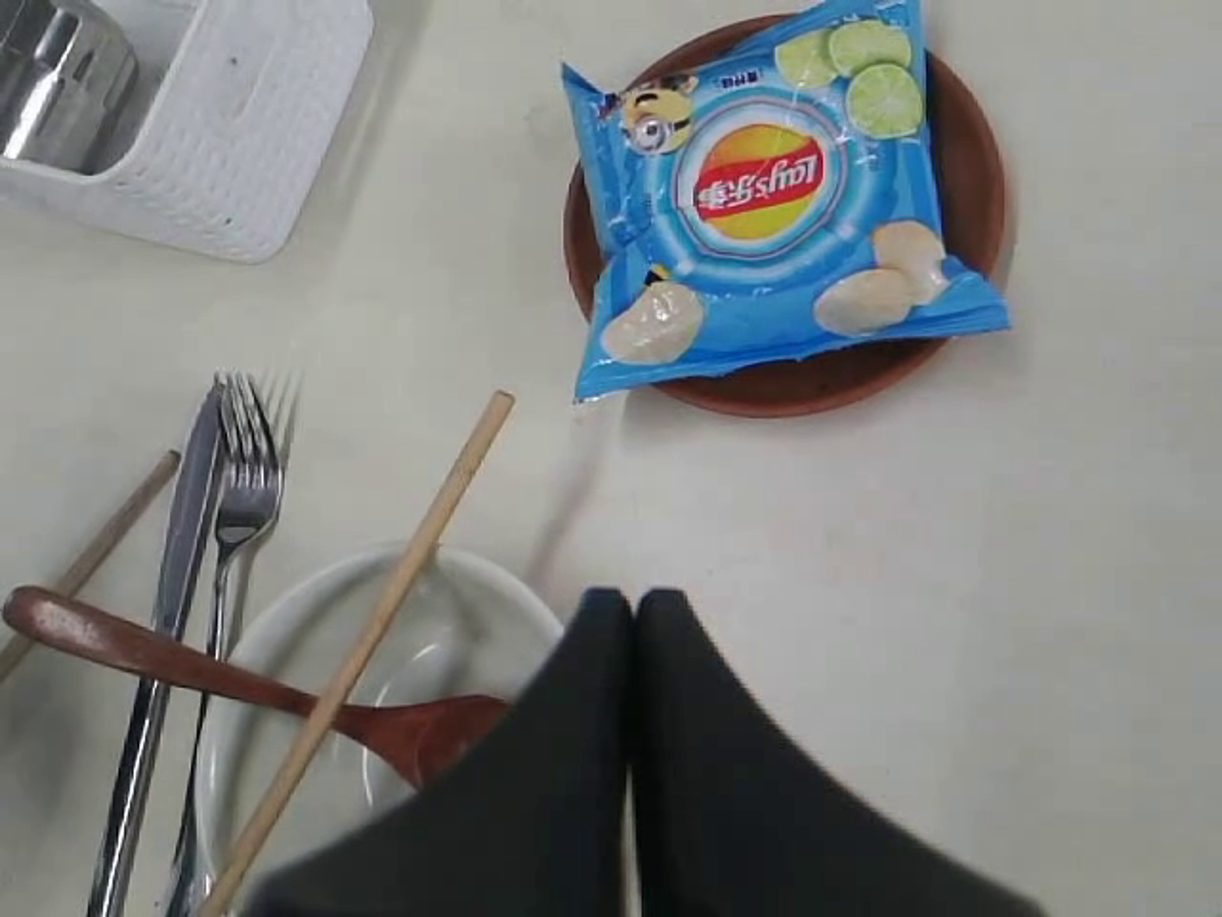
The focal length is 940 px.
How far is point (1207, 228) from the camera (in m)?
0.302
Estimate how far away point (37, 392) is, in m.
0.415
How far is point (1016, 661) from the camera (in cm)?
28.5
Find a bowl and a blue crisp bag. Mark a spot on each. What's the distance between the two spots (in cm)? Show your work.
Bowl: at (459, 612), depth ≈ 31.4 cm
Blue crisp bag: at (764, 193), depth ≈ 30.2 cm
Difference in the image plane ≈ 16.9 cm
Depth difference = 31.4 - 30.2 = 1.2 cm
Distance = √(difference in the image plane² + depth difference²) = √(16.9² + 1.2²) = 16.9 cm
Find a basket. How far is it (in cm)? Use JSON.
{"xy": [251, 132], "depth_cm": 35.8}
